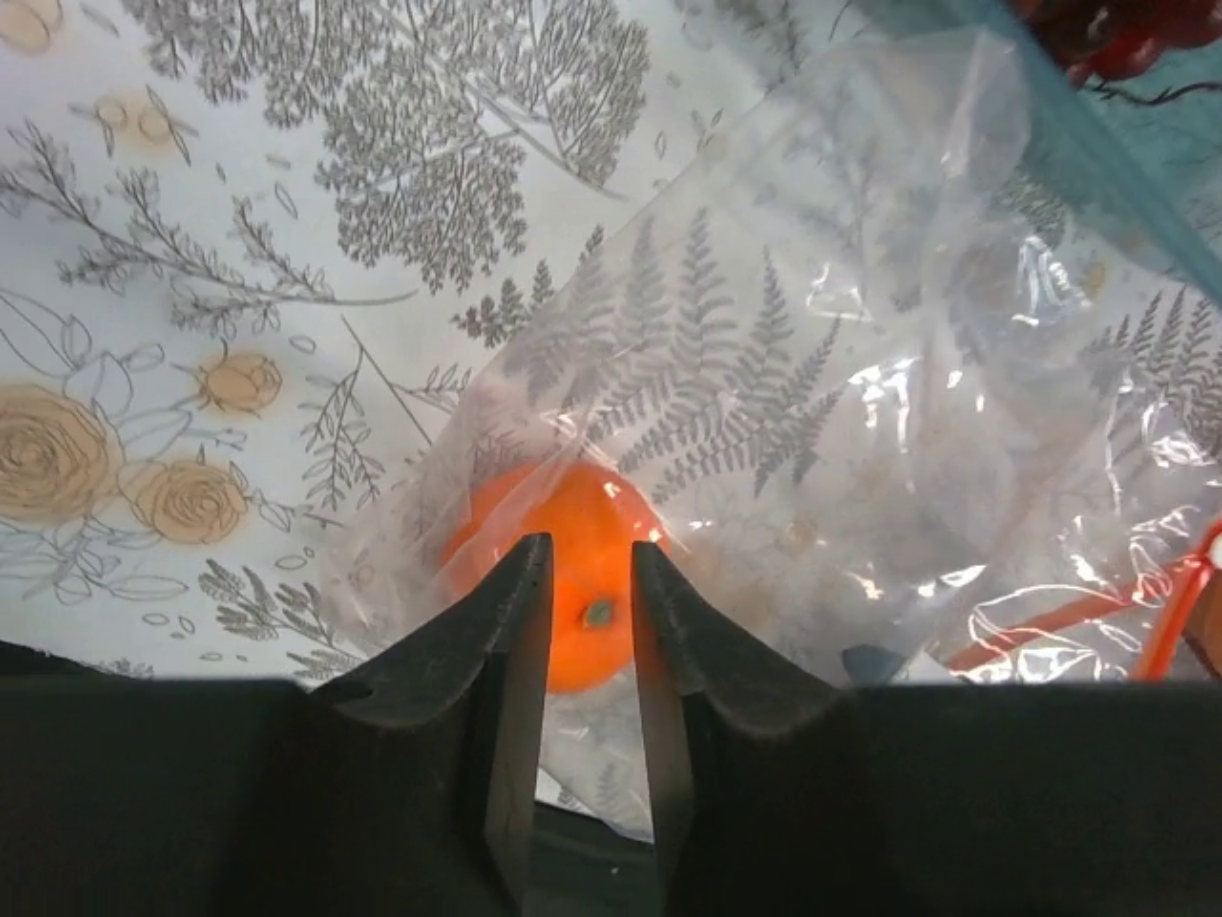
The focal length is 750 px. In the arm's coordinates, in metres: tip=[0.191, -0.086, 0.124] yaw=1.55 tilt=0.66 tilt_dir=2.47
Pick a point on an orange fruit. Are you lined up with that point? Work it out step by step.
Orange fruit: pixel (592, 514)
Going straight down, the gripper lands at: (454, 412)
Gap right in the image ~ 0.028 m
Gap up in the image ~ -0.022 m
Image right, in the arm's axes = (cos(yaw), sin(yaw)) = (cos(1.55), sin(1.55)) = (0.021, 1.000)
Image up, in the arm's axes = (-sin(yaw), cos(yaw)) = (-1.000, 0.021)
Move = gap right * image right + gap up * image up = 0.028 * (0.021, 1.000) + (-0.022) * (-1.000, 0.021) = (0.023, 0.028) m
New position = tip + move = (0.191, -0.086) + (0.023, 0.028) = (0.214, -0.058) m
Length of the move = sqrt(0.023**2 + 0.028**2) = 0.036 m
Lined up (within 0.02 m)? 0.036 >= 0.02, so no
